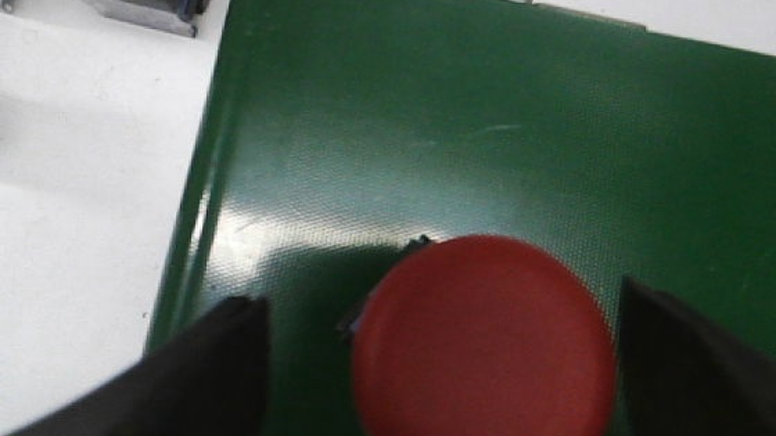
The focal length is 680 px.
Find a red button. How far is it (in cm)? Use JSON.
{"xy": [485, 363], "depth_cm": 10.9}
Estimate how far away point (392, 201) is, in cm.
17.3
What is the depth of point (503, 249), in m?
0.12
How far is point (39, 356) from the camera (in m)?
0.22
